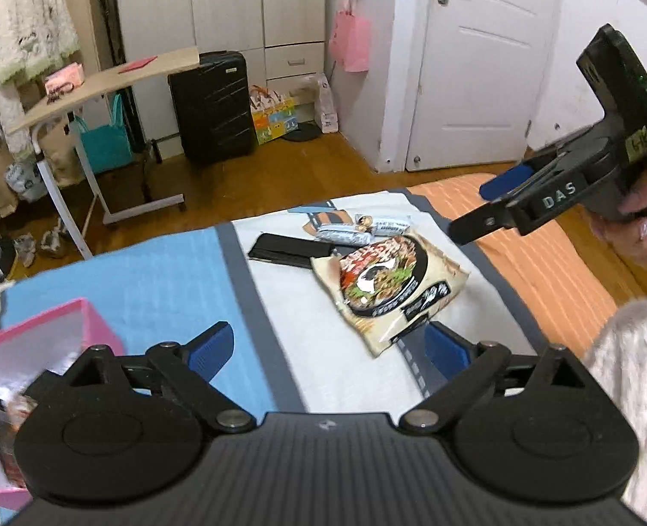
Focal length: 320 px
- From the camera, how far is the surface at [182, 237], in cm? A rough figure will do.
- I'd estimate 50 cm.
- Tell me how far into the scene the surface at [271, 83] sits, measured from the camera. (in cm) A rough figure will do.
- About 151 cm.
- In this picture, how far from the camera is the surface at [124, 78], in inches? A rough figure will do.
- 24 in or so.
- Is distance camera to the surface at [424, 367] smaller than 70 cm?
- yes
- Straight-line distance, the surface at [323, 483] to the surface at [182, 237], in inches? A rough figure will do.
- Roughly 21 in.
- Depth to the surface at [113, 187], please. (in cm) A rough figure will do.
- I'd say 130 cm.
